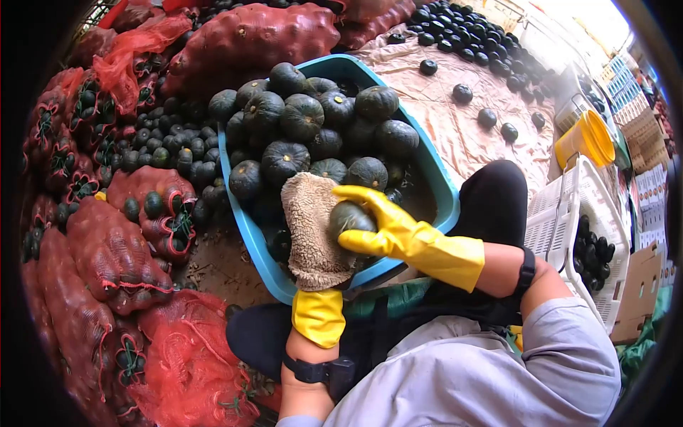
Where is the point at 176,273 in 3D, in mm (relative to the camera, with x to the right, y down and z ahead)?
(-709, 264, 666)

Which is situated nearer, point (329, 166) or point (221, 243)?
point (329, 166)

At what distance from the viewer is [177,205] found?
1.997 ft

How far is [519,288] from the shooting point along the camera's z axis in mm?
231

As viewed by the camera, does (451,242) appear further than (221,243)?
No

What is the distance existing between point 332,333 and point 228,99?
1.882 ft

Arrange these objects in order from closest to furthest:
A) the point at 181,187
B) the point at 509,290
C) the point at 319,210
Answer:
1. the point at 509,290
2. the point at 319,210
3. the point at 181,187

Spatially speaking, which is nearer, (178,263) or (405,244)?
(405,244)

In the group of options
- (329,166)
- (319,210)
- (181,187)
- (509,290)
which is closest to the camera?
(509,290)

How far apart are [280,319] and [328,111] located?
416 mm

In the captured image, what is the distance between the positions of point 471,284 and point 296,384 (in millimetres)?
306

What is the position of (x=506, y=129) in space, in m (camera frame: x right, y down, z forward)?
(0.721, -0.367, 0.761)

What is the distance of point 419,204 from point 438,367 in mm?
390

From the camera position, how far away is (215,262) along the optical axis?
71.1 centimetres

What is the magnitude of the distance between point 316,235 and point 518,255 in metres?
0.31

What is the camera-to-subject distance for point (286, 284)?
0.41 m

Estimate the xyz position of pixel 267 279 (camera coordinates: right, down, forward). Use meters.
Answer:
(-0.161, 0.138, 0.399)

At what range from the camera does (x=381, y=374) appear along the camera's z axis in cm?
20.5

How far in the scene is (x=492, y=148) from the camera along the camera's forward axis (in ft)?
2.52

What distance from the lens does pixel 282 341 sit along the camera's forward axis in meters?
0.29

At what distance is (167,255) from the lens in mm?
578

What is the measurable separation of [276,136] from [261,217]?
0.20 m

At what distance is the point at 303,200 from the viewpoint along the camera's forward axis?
0.33 m
